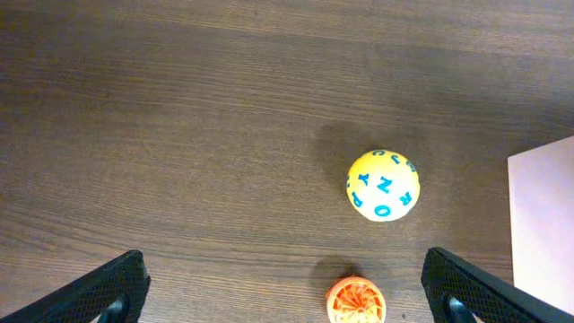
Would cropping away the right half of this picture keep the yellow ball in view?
no
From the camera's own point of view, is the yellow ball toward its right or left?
right
